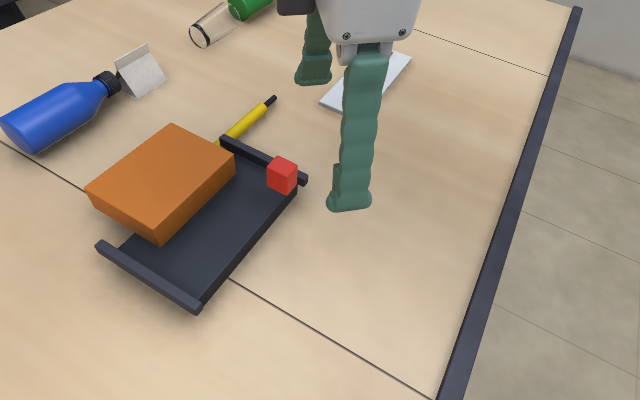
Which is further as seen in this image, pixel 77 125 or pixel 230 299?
pixel 77 125

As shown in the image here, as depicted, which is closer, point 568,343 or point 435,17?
point 435,17

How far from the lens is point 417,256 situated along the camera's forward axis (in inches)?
17.17

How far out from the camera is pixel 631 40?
212.3 cm

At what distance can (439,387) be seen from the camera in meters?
0.352

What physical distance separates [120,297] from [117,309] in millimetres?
12

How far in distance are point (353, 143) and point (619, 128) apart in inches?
87.65

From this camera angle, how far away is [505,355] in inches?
46.45

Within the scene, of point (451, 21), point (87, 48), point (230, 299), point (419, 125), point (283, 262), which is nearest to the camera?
point (230, 299)

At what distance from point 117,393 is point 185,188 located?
7.32 inches

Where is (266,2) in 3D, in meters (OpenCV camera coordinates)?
(-0.097, -0.358, 0.726)

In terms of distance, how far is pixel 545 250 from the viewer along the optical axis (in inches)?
56.50

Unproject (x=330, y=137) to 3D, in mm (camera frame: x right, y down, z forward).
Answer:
(14, -85, 545)

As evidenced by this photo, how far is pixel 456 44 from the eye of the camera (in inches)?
28.91

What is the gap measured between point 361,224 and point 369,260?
0.047 metres

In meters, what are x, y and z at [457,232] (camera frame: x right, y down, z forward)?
(0.159, 0.038, 0.462)

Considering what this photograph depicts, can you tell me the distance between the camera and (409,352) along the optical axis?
0.369m

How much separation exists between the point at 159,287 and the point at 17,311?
0.443 ft

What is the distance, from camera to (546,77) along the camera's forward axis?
2.265 feet

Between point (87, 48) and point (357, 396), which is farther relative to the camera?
point (87, 48)

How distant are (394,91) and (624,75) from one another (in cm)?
232.9

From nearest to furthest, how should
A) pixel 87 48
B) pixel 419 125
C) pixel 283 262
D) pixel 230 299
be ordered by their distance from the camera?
pixel 230 299 → pixel 283 262 → pixel 419 125 → pixel 87 48

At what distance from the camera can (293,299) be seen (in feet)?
1.286
